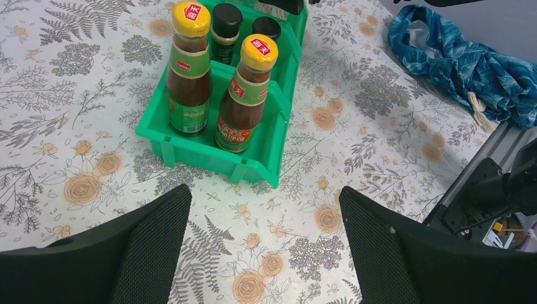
[INFO] side offset the black-lidded jar near (226, 14): 5.6 cm left
[INFO] axial distance tip to the black lid near (265, 25): 29.4 cm
[INFO] left/right shift for the black lid near (265, 25): 0.4 cm left
